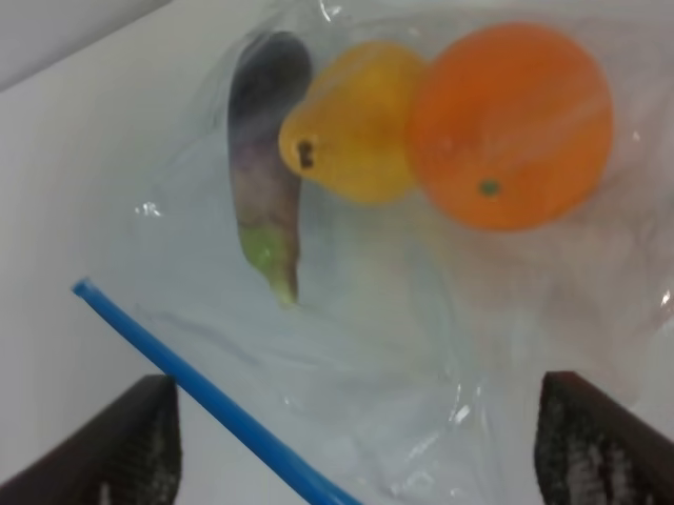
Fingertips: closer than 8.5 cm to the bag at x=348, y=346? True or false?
false
